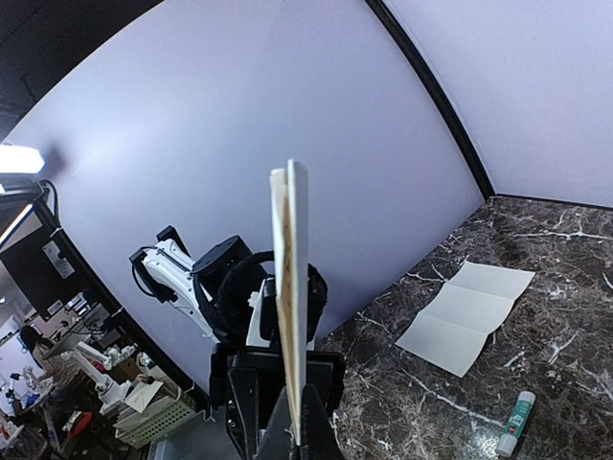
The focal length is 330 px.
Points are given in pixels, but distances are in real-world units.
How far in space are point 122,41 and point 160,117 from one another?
0.764 feet

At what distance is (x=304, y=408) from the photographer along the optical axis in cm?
7.7

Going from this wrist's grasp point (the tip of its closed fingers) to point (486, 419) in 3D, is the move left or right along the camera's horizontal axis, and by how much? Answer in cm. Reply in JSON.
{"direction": "right", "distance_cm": 25.9}

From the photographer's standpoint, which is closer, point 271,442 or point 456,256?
point 271,442

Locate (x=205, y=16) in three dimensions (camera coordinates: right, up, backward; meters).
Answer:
(-0.225, 0.521, -0.664)

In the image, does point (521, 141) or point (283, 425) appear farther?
point (521, 141)

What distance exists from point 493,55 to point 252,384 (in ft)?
2.461

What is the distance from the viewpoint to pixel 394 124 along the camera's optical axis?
0.800 meters

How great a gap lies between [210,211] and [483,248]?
638 mm

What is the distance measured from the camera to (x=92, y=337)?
87.8 cm

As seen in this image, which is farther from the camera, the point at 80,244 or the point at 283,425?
the point at 80,244

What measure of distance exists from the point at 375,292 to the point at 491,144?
0.512 meters

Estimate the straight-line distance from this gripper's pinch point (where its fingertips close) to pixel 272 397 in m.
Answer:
0.138

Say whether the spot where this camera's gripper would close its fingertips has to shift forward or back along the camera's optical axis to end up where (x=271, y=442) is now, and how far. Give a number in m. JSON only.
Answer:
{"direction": "back", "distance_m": 0.031}

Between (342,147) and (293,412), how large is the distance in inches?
29.72

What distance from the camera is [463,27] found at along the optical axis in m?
0.570

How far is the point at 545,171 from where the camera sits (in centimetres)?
61.6

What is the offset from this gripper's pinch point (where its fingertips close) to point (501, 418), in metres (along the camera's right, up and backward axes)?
(0.275, -0.201, -0.241)

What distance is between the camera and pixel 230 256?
28.5 centimetres

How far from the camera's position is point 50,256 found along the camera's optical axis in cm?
74.7

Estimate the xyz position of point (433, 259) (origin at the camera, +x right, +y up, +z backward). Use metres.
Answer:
(0.342, -0.072, -0.778)

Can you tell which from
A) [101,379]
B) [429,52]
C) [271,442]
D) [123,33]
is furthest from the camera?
[101,379]

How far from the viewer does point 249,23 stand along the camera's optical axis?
2.262ft

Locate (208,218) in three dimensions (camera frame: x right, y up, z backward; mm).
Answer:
(-207, 27, -741)

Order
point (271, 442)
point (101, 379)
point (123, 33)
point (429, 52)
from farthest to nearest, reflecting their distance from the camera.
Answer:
point (101, 379) → point (429, 52) → point (123, 33) → point (271, 442)

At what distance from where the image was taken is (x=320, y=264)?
0.811 m

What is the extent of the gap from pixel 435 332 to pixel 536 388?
245 millimetres
